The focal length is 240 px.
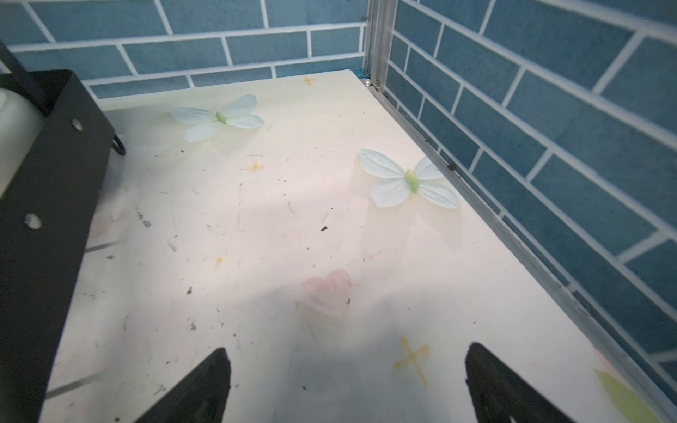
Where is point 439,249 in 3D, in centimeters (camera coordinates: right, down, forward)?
(8.2, 2.4, 20.0)

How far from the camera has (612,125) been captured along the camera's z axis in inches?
6.79

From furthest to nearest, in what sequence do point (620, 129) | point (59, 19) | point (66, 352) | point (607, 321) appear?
point (59, 19) → point (607, 321) → point (620, 129) → point (66, 352)

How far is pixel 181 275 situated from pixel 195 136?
0.561 ft

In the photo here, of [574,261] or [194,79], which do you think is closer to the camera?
[574,261]

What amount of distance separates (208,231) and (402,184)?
18.6 centimetres

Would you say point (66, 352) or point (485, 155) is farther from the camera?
point (485, 155)

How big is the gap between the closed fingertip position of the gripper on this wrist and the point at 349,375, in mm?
61

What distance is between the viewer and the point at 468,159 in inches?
12.07

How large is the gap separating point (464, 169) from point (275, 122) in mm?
254

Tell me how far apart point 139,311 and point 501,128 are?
35.4 centimetres

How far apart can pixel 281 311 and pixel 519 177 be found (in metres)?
0.261

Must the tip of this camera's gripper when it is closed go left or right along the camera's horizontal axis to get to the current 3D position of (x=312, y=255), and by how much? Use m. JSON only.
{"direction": "left", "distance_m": 0.024}

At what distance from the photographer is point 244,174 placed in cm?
24.2

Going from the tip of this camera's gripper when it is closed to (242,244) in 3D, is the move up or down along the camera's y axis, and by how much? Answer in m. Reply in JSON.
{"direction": "up", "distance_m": 0.031}

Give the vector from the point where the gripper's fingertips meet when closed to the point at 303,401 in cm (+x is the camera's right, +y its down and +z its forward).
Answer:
(-2.3, 4.5, 3.9)

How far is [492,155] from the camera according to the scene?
27.3 cm

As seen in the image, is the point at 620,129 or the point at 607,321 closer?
the point at 620,129

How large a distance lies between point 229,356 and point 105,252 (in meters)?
0.132

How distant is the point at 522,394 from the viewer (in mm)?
67

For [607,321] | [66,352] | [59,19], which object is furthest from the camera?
[59,19]

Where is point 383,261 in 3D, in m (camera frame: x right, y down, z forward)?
(0.033, 0.032, 0.191)

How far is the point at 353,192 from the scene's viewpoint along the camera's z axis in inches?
9.24

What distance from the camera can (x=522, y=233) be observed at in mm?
261

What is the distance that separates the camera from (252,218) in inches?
8.26

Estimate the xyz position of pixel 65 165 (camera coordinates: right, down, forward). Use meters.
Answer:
(-0.192, -0.035, 0.165)

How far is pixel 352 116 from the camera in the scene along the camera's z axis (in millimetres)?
321
